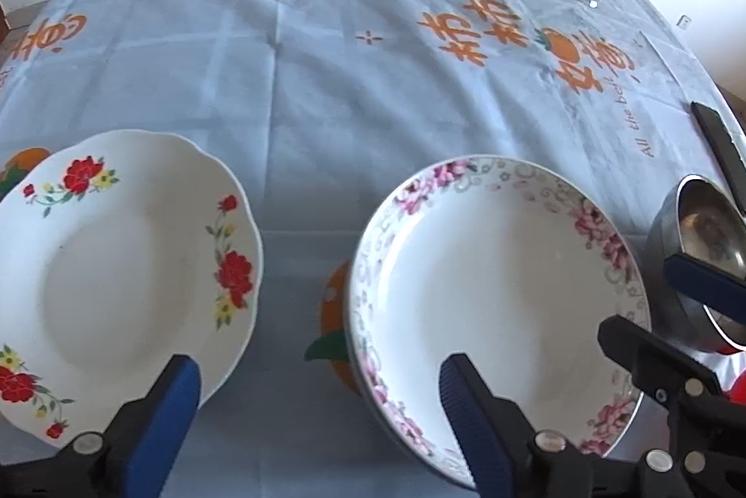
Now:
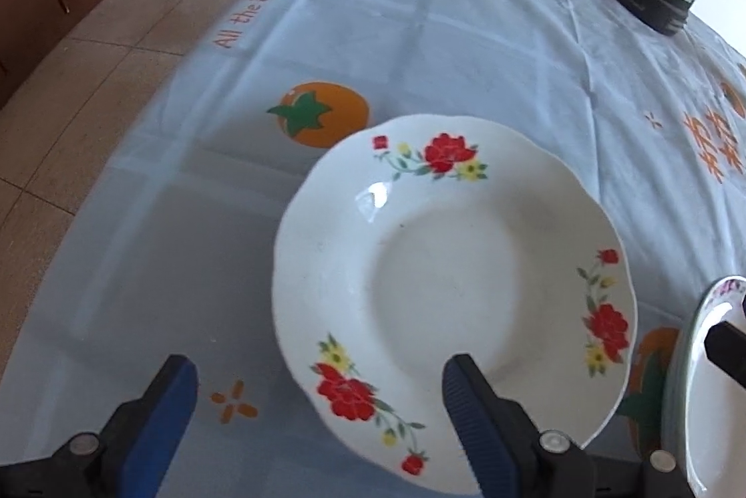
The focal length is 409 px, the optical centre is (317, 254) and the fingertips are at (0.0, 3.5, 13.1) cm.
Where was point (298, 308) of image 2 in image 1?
out of view
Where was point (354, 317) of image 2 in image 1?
[29, 329]
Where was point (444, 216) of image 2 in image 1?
[92, 226]
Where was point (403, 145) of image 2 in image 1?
[46, 184]
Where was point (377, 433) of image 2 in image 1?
[33, 410]
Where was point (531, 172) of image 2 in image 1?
[154, 158]
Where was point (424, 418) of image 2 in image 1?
[76, 395]
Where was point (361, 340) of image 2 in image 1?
[33, 344]
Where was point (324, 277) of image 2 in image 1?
[3, 306]
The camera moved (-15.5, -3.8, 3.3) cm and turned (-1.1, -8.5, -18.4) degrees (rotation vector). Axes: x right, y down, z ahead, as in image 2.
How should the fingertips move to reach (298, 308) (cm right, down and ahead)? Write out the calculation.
In image 1: out of view, so can't triangulate
Depth ≈ 15.9 cm
Right of the camera = (x − centre x) × depth ÷ focal length = (298 − 317) × 15.9 ÷ 409 = -0.7 cm
Down from the camera = (y − centre y) × depth ÷ focal length = (308 − 254) × 15.9 ÷ 409 = 2.1 cm
Offset = (right, down, depth) − fingertips = (-0.7, 2.1, 15.9) − (0.0, 3.5, 13.1) = (-0.7, -1.4, 2.8) cm
Between the fingers? no
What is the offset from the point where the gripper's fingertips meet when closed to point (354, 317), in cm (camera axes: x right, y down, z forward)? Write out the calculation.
In image 1: (29, 329)
Lens distortion: too large to triangulate
Depth ≈ 17.6 cm
Right of the camera = (x − centre x) × depth ÷ focal length = (354 − 317) × 17.6 ÷ 409 = 1.6 cm
Down from the camera = (y − centre y) × depth ÷ focal length = (317 − 254) × 17.6 ÷ 409 = 2.7 cm
Offset = (right, down, depth) − fingertips = (1.6, 2.7, 17.6) − (0.0, 3.5, 13.1) = (1.6, -0.8, 4.5) cm
Between the fingers? no
